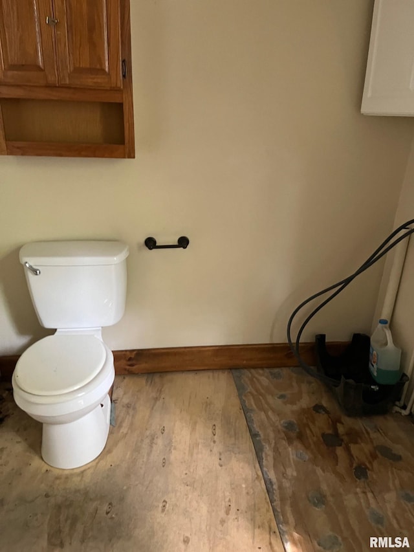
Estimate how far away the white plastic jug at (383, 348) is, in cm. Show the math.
Edges: (386, 319), (384, 385)
Physical size ≈ 31.3 cm
Apparent size = √((386 − 384)² + (385 − 319)²) = 66 px
Focal length ≈ 420 px
Depth = focal length × physical size ÷ apparent size = 420 × 31.3 ÷ 66 = 199.2 cm
